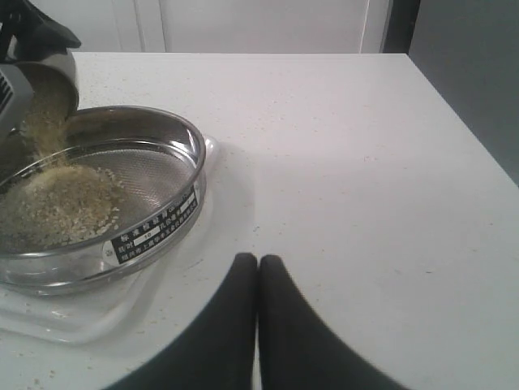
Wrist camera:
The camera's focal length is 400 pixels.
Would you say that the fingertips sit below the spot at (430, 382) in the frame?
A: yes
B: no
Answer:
B: no
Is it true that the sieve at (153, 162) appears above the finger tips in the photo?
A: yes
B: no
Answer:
A: yes
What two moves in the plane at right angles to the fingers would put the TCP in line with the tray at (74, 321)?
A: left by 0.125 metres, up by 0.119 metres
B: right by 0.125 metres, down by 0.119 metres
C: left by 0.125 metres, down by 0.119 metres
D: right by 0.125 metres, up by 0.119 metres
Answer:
C: left by 0.125 metres, down by 0.119 metres
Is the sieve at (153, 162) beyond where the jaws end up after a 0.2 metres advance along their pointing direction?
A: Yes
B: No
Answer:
A: Yes
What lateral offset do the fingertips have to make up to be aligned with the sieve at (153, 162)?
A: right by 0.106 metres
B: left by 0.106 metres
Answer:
B: left by 0.106 metres
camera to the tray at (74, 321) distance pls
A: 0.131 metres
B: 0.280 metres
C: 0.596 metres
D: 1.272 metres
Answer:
B: 0.280 metres
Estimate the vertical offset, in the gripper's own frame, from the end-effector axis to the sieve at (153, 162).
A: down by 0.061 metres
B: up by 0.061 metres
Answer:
A: down by 0.061 metres
